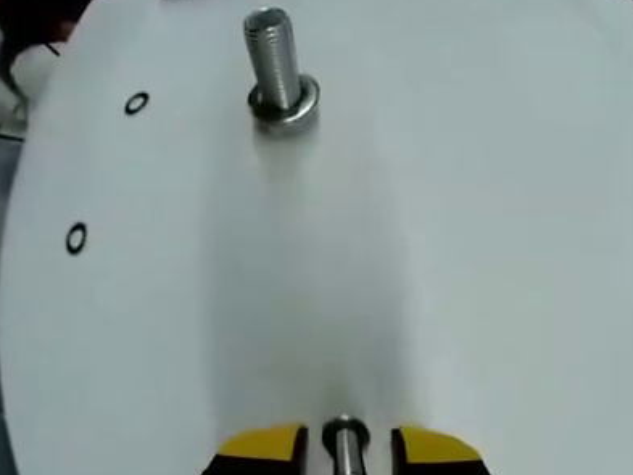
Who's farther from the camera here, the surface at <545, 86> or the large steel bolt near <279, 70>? surface at <545, 86>
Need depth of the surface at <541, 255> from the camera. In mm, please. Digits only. 147
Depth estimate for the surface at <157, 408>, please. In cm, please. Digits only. 14
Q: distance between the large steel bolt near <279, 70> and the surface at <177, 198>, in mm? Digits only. 83
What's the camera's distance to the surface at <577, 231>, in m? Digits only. 0.15
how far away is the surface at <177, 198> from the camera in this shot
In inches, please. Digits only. 7
